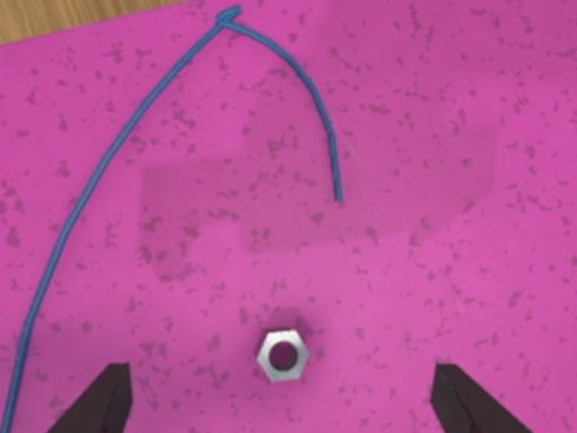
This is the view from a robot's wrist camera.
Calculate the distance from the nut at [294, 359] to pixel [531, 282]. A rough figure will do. roughly 5 inches
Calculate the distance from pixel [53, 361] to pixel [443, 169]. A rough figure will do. roughly 8 inches
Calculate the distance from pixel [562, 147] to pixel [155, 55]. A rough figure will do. roughly 8 inches
